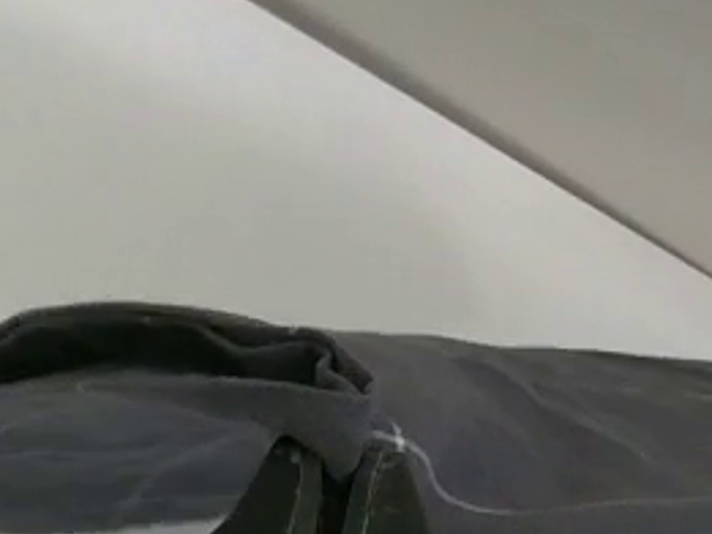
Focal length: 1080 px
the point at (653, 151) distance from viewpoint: 765 millimetres
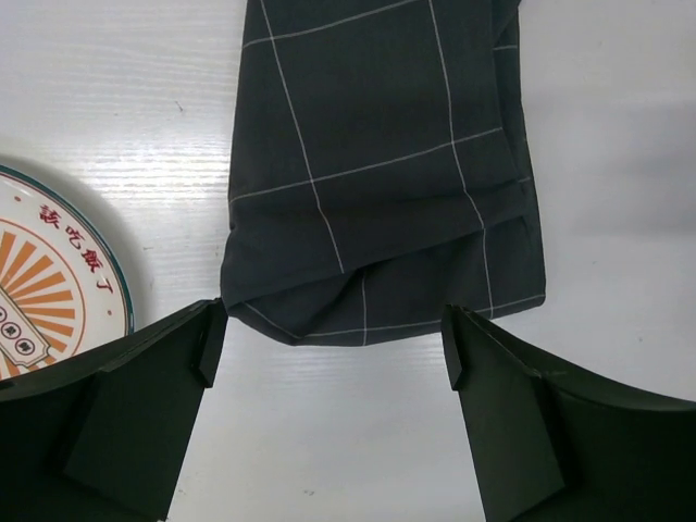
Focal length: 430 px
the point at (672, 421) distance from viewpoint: 47 millimetres
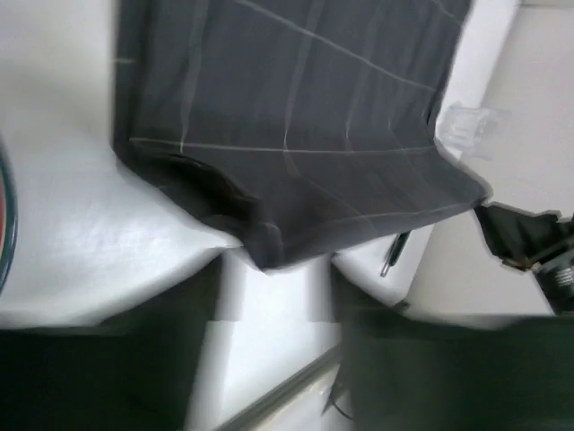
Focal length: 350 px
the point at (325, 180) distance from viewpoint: 286 millimetres
